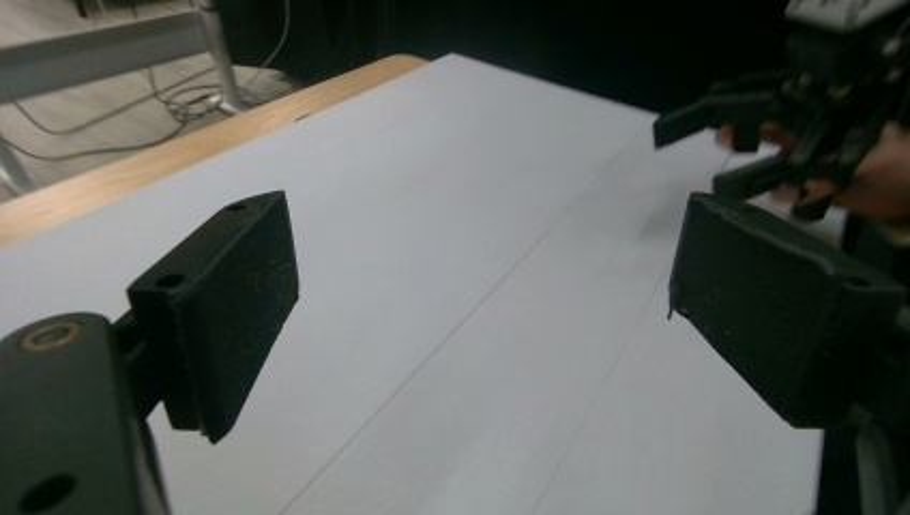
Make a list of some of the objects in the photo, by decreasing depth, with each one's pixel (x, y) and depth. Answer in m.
black cable: [181, 110], 1.913 m
grey metal frame: [39, 67], 1.359 m

